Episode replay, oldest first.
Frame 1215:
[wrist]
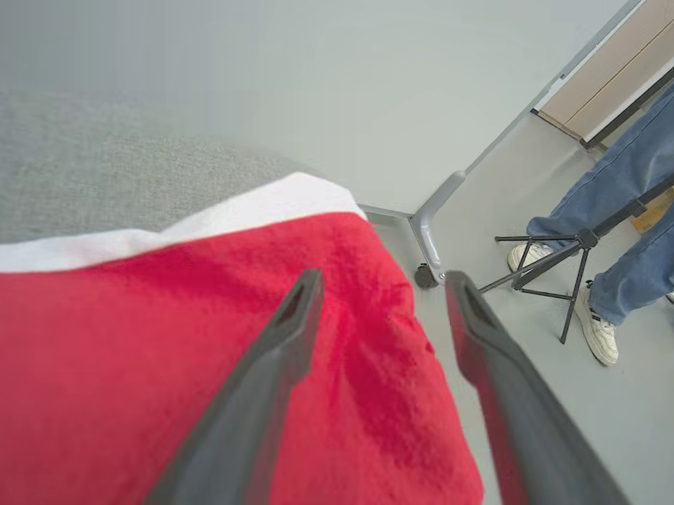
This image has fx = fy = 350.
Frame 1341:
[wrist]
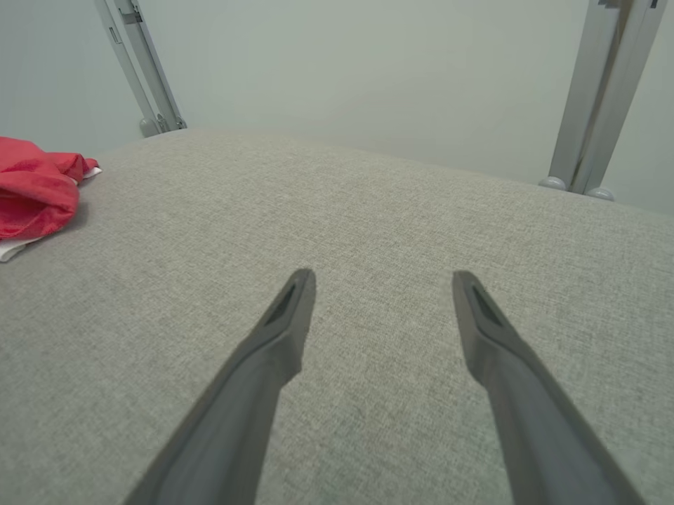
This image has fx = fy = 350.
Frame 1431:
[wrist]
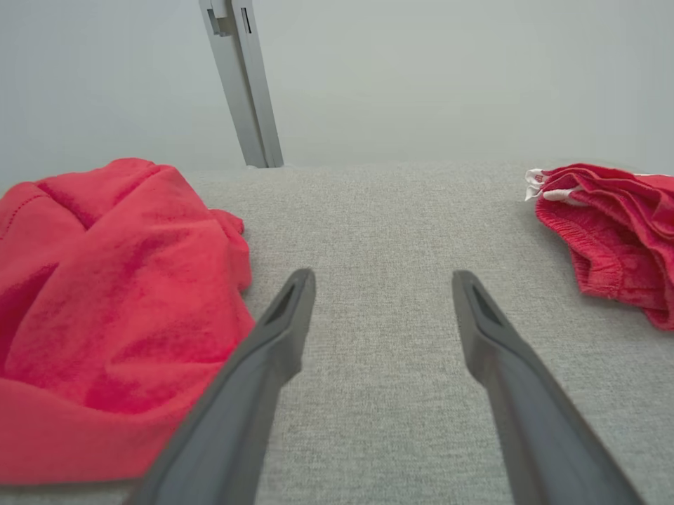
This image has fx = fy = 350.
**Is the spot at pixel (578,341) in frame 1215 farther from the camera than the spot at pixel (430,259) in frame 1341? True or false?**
True.

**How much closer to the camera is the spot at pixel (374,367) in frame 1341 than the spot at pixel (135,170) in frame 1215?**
6.1 cm.

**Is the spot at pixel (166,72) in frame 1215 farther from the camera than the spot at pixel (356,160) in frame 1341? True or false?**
True.

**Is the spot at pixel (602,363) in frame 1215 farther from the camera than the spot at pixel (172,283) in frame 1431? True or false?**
True.

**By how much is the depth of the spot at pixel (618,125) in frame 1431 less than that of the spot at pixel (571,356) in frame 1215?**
45.8 cm.

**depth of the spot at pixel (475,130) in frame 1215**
Approx. 68.2 cm.

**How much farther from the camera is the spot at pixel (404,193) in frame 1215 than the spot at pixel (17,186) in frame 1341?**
53.2 cm.

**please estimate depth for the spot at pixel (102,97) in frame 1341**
Approx. 89.5 cm.

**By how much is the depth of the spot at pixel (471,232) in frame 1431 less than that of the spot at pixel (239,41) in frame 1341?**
47.6 cm.

